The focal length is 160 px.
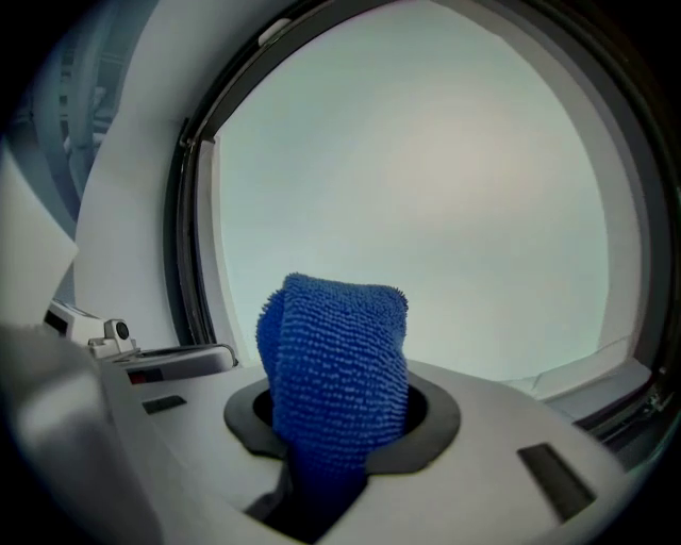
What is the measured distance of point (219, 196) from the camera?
0.34 meters

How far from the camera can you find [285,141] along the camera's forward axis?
22.2 cm

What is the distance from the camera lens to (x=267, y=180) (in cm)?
25.0

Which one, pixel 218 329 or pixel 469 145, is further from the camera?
pixel 218 329

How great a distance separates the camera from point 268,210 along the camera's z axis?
10.08 inches

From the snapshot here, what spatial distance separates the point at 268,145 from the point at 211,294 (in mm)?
366

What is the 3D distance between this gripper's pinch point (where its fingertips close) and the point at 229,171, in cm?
45.6

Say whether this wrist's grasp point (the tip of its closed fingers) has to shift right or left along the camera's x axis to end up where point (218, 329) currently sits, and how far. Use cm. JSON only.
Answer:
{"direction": "left", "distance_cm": 30.7}

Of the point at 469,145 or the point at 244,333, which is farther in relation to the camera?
the point at 244,333

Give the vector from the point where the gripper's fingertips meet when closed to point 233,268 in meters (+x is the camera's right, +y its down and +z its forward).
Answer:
(-0.240, -0.061, 0.220)

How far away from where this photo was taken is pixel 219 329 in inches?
13.37

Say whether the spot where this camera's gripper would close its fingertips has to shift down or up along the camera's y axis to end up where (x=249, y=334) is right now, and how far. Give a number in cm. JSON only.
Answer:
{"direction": "down", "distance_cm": 9.3}

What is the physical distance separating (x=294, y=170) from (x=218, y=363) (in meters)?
0.26

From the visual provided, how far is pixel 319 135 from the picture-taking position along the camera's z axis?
19.3 cm

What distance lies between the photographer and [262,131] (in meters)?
0.25

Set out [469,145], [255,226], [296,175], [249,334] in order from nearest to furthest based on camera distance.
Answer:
[469,145], [296,175], [255,226], [249,334]

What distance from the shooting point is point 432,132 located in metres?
0.13

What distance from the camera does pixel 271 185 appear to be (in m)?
0.25

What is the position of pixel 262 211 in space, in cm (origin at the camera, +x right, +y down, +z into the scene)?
(-14.4, -11.1, 26.4)

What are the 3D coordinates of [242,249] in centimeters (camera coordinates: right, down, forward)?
(-20.9, -4.8, 30.4)

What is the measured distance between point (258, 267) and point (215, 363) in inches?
8.21

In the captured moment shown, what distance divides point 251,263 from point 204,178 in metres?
0.34

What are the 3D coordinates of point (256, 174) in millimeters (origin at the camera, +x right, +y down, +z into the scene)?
(-165, -191, 263)

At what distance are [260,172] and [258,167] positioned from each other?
1.7 centimetres

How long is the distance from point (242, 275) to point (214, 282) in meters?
0.12

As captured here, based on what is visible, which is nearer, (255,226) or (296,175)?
(296,175)

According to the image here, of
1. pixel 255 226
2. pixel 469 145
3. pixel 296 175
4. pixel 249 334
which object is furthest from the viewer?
pixel 249 334
